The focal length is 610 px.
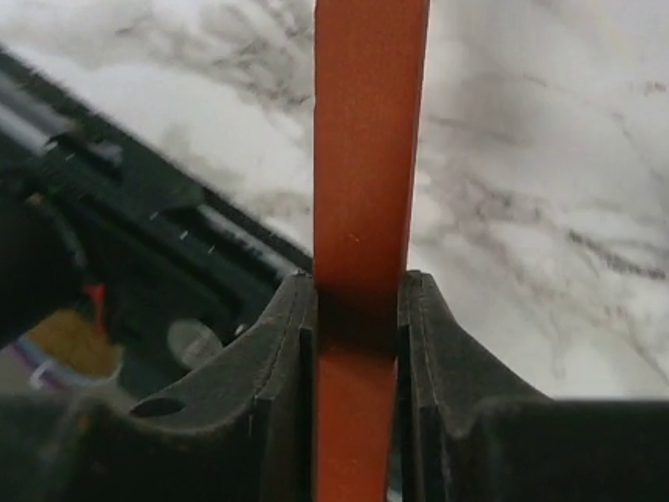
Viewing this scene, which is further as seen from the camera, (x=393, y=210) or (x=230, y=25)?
(x=230, y=25)

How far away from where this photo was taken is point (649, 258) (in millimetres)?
173

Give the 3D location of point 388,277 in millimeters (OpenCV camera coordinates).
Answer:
(12, 6, 133)

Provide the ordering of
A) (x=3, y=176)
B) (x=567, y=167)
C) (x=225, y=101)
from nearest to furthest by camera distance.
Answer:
(x=567, y=167)
(x=225, y=101)
(x=3, y=176)

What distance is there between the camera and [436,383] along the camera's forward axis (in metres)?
0.08

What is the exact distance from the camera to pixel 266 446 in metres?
0.08

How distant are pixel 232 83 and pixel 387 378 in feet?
0.39

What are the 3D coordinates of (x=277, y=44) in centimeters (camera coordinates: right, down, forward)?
(-1.8, -6.7, 19.5)

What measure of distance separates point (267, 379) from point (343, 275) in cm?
5.1

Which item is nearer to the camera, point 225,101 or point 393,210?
point 393,210

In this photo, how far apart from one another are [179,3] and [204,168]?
2.40 inches

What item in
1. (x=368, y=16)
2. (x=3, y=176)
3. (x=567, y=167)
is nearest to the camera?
(x=368, y=16)

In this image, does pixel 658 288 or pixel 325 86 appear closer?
pixel 325 86

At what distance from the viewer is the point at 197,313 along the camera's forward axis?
0.899ft

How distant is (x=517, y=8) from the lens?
155 millimetres

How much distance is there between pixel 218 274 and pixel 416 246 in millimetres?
94

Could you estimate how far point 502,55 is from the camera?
0.536ft

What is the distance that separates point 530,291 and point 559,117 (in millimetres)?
61

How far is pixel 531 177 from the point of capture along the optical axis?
0.18 metres

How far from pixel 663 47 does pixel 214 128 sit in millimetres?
150

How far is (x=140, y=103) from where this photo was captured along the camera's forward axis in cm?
23.5

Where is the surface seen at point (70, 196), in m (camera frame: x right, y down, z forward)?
(-0.115, -0.024, 0.276)

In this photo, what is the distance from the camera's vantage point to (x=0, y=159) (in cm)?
28.3
